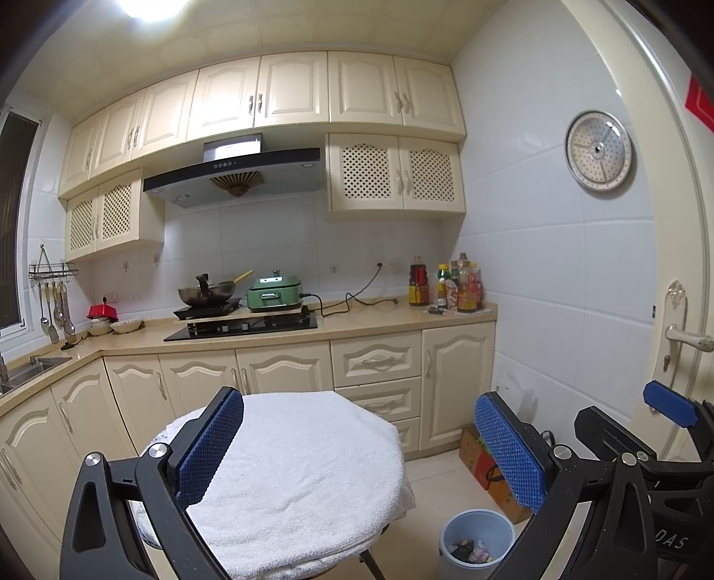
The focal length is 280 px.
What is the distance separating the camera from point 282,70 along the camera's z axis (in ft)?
3.67

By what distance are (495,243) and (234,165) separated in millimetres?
1277

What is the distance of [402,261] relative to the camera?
1.73 m

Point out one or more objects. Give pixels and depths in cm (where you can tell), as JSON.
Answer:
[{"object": "cardboard box", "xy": [483, 468], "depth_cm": 92.5}, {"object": "small round table", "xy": [290, 473]}, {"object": "pale blue trash bin", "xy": [475, 541]}]

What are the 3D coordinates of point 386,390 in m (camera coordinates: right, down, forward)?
(0.140, 0.439, 1.250)

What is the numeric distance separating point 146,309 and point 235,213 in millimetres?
945

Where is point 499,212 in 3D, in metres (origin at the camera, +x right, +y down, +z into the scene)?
(0.656, -0.383, 1.130)

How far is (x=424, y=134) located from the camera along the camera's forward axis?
4.407 feet

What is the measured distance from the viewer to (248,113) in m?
1.15

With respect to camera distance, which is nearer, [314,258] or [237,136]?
[237,136]

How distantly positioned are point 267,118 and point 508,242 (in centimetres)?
130.5

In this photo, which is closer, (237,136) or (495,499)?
(495,499)

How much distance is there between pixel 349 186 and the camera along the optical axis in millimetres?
1346

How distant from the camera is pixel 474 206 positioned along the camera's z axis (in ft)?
4.38

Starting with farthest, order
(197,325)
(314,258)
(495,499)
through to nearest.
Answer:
(314,258) > (197,325) > (495,499)

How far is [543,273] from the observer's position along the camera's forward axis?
0.89 meters

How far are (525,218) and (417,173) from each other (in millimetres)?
646

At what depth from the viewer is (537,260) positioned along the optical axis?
3.008ft
